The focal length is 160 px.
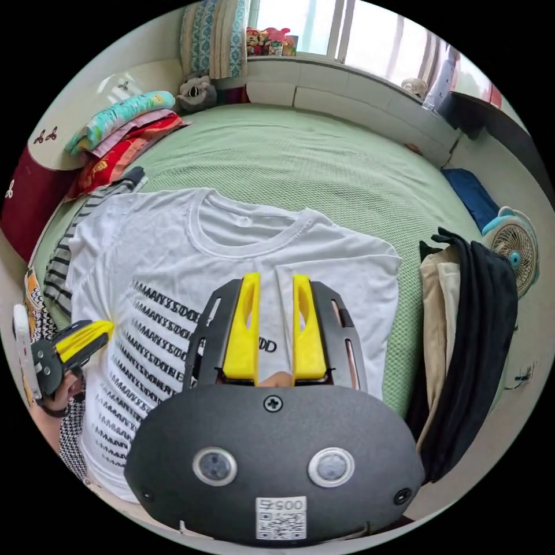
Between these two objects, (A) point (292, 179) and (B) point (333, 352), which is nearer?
(B) point (333, 352)

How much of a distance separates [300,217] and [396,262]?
0.524 feet

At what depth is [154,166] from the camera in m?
0.31

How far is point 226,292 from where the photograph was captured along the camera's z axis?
0.313 ft

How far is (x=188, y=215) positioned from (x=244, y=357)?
25.8cm

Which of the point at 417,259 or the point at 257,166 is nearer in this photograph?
the point at 417,259

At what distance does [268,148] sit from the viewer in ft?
1.15

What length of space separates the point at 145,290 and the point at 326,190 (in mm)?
356

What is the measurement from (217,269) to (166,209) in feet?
0.55

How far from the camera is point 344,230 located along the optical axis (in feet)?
0.74

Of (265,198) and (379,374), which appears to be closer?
(379,374)

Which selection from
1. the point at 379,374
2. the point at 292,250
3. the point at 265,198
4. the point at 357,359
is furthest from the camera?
the point at 265,198

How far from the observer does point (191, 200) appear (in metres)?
0.24

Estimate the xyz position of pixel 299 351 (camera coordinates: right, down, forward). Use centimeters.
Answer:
(0.9, 3.2, 6.6)

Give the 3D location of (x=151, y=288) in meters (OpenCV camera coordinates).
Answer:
(-0.181, 0.013, 0.186)

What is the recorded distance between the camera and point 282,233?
0.742ft

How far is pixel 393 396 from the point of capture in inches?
5.62

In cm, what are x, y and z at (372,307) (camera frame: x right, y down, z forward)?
(12.0, 3.7, 18.7)

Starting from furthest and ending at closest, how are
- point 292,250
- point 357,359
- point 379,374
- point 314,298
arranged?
point 292,250 > point 379,374 > point 314,298 > point 357,359

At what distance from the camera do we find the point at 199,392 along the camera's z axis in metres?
0.04

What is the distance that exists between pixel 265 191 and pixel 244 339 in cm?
26.8

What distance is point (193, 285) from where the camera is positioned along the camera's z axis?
19.3 cm

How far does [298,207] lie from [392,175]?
0.41m
